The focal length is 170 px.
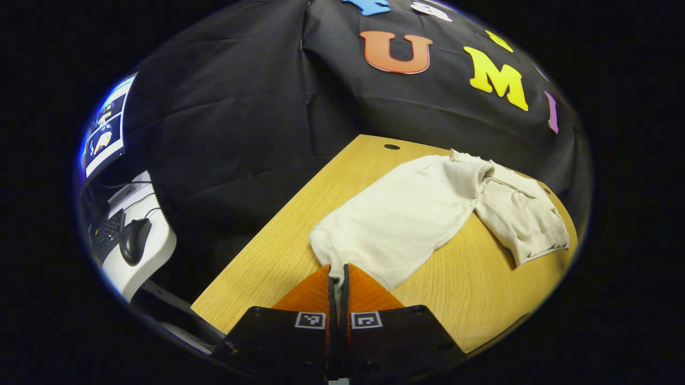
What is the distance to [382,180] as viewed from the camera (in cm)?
27.8

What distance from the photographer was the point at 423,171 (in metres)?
0.310

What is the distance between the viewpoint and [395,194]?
251mm

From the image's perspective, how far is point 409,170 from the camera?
0.313 meters

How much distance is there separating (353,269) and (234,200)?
0.617m

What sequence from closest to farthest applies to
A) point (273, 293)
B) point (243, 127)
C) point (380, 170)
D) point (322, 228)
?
point (273, 293)
point (322, 228)
point (380, 170)
point (243, 127)

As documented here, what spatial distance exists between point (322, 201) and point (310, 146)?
1.744 ft

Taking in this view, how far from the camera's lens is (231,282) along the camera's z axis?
0.402ft

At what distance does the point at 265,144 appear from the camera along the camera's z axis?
569 millimetres

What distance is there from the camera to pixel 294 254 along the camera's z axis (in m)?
0.164

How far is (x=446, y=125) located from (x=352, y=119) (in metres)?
0.380

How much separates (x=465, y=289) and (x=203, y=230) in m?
0.796

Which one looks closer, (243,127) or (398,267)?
(398,267)

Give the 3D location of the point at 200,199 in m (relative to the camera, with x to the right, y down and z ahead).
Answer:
(-0.516, 0.019, 0.471)

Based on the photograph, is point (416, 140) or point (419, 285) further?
point (416, 140)

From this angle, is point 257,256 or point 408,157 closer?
point 257,256

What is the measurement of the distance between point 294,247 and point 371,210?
0.358ft

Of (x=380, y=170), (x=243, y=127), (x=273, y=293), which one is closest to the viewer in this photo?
(x=273, y=293)

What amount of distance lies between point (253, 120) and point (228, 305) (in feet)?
2.019

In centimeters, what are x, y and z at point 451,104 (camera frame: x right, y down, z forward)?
(43.0, -40.4, 47.6)

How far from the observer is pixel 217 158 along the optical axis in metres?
0.464

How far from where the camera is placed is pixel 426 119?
1.783ft

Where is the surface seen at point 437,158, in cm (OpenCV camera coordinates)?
(23.6, -10.4, 36.6)
